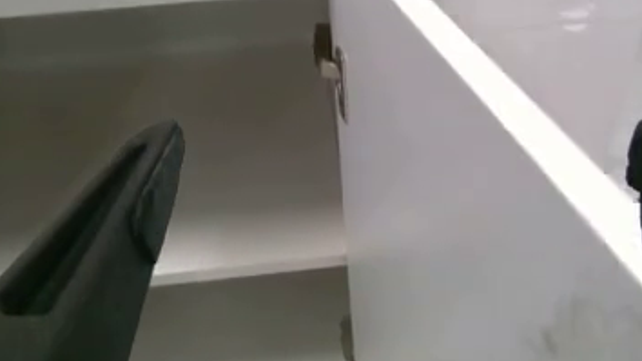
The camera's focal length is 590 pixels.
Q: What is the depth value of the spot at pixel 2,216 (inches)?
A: 27.5
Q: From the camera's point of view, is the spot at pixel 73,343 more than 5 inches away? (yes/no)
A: No
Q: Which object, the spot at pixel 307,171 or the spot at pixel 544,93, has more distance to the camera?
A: spot at pixel 544,93
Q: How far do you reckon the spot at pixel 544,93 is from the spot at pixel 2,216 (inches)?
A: 37.0
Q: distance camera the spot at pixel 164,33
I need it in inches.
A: 35.5
